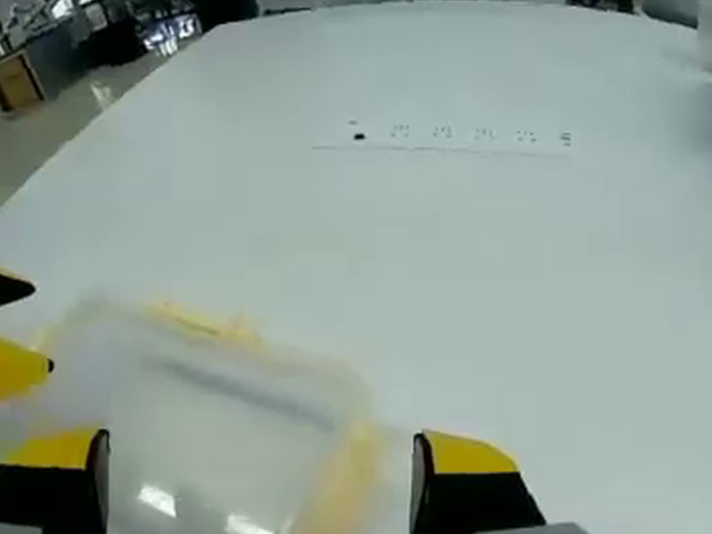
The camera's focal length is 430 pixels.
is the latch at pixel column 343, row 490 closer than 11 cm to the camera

no

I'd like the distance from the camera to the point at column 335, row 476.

around 19.9 cm

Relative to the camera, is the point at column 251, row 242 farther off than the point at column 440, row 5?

no

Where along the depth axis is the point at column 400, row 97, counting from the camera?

around 46.2 cm

